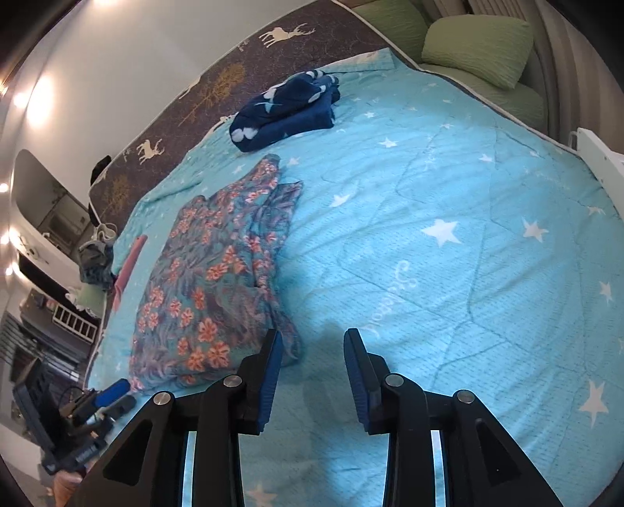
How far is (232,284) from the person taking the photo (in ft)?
0.576

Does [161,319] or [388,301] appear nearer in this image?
[388,301]

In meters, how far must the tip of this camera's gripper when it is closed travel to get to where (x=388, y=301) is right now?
0.056

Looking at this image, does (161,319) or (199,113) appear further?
(199,113)

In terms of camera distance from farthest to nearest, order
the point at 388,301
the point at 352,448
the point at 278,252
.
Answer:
the point at 278,252, the point at 388,301, the point at 352,448

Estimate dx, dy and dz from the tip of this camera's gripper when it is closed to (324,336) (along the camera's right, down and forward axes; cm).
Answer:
(0.6, 0.6, 2.7)

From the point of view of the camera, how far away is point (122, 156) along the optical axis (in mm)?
1047

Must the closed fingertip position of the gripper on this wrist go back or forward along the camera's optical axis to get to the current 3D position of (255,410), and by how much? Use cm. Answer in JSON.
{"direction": "back", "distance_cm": 6.2}

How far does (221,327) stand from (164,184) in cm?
109.4

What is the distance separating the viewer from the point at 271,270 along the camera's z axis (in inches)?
7.35

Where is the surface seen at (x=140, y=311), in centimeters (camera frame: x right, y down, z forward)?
(-21.8, 4.8, 24.2)

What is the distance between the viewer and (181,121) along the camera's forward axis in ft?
3.074

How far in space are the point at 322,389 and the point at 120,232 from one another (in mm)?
1644

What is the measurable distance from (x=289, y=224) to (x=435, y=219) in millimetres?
139

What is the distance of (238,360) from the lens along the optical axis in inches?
5.89

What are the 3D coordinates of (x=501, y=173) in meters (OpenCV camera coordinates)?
(0.216, -0.114, 0.196)

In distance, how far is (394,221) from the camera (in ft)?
0.639

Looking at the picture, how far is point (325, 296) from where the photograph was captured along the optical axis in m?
0.175

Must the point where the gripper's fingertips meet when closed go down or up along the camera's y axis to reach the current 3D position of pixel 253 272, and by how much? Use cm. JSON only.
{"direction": "up", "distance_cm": 3.7}

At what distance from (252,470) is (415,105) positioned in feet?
1.993

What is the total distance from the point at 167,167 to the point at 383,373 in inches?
52.36

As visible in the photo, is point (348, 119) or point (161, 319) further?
point (348, 119)

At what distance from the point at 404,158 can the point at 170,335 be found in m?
0.324

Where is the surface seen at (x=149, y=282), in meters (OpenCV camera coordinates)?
(-0.223, 0.013, 0.270)

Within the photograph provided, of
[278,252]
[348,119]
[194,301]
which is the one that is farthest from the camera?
[348,119]

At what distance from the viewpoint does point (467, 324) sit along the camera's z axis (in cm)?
12.4

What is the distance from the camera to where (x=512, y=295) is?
12.0 centimetres
